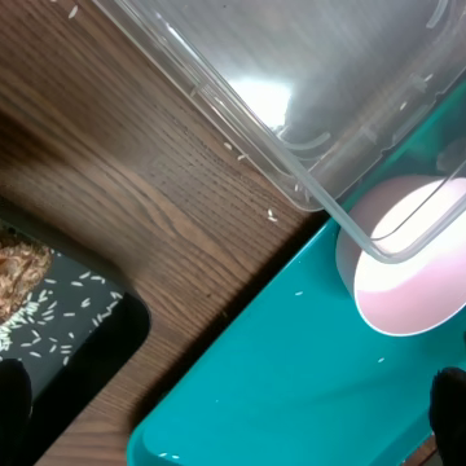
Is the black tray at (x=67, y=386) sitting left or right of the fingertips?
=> left
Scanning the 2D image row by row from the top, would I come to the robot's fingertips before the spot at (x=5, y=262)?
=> no
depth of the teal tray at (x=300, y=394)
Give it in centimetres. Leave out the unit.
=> 37.1
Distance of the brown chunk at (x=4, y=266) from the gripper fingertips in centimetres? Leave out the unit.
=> 17.1
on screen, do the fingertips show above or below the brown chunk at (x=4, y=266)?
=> below
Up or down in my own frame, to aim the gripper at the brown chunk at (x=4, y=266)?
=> down
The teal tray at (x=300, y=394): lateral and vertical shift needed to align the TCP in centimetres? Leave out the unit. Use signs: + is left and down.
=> (-6.1, 21.8)
